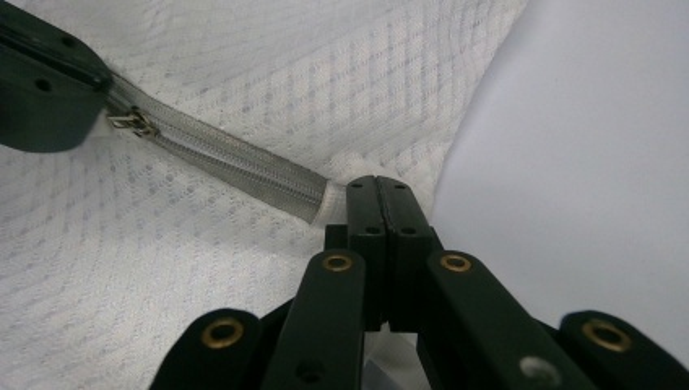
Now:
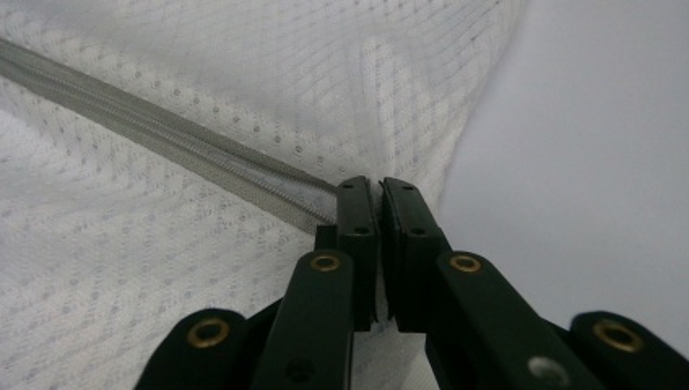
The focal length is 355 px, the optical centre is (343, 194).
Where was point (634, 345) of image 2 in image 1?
on the gripper
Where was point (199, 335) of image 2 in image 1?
on the gripper
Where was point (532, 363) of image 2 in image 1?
on the gripper
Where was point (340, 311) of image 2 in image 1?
on the gripper
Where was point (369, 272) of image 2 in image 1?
on the gripper
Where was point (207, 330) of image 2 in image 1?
on the gripper
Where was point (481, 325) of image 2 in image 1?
on the gripper
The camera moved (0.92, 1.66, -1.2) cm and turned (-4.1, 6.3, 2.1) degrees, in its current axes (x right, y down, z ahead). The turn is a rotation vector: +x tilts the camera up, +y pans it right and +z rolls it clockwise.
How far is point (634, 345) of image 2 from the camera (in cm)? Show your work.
Match in image 1: it moves with the camera, so can't triangulate
Depth by eye ≈ 5.3 cm
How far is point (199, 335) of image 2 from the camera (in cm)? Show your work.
Match in image 1: it moves with the camera, so can't triangulate
Depth by eye ≈ 5.6 cm
